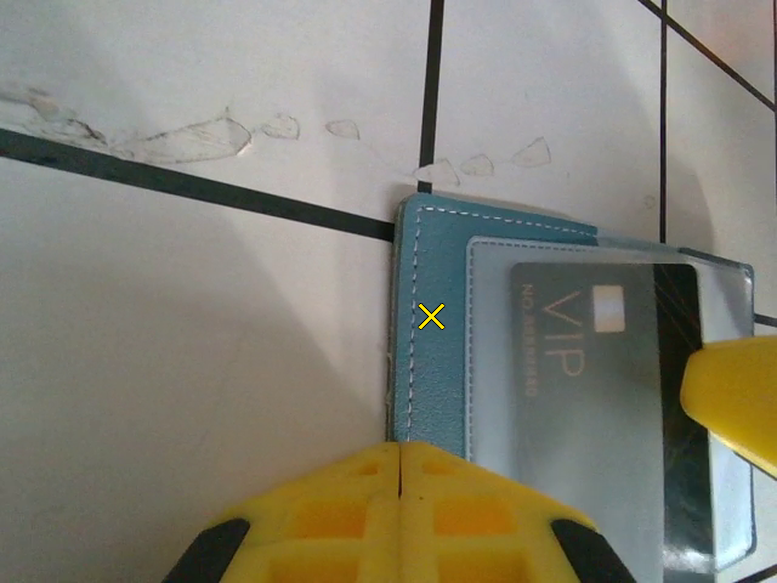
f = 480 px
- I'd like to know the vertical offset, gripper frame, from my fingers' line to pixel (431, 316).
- Up by 25 mm
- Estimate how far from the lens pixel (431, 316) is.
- Roughly 97 mm
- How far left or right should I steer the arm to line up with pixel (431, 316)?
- Right by 8 mm
